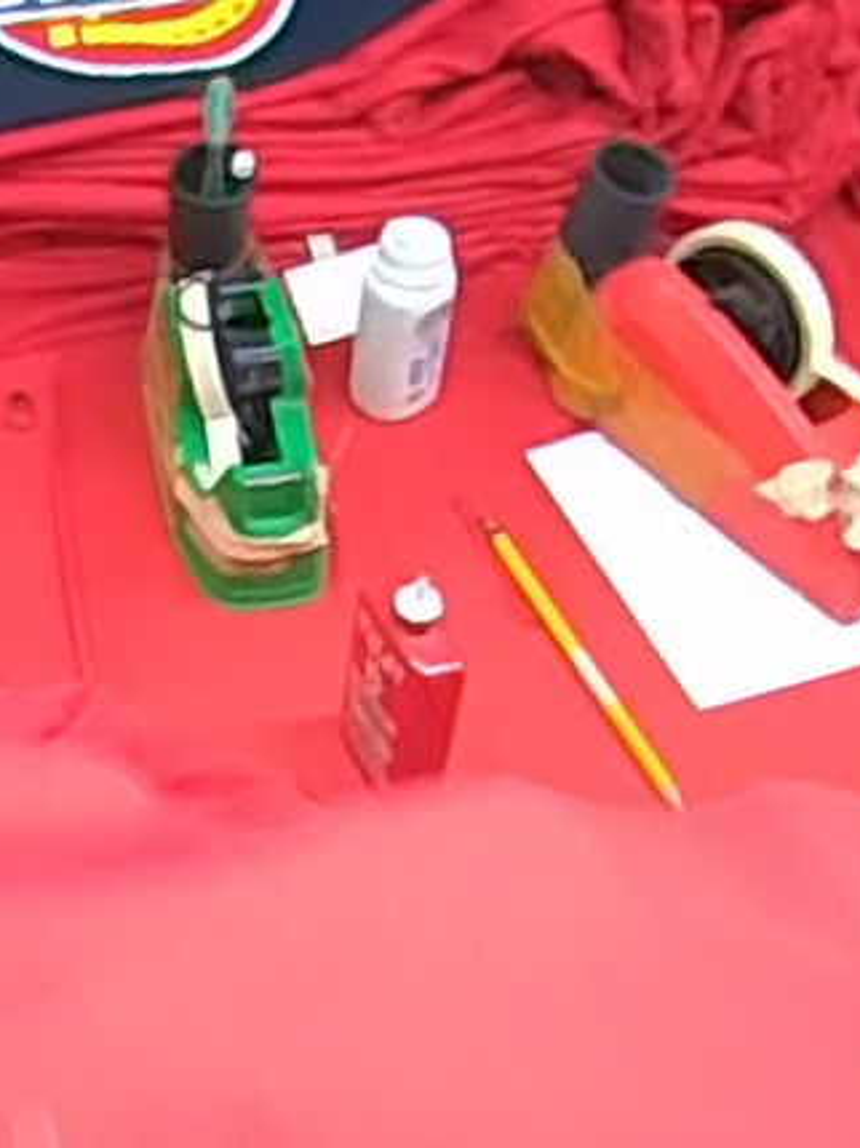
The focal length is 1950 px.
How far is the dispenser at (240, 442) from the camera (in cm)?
90.5
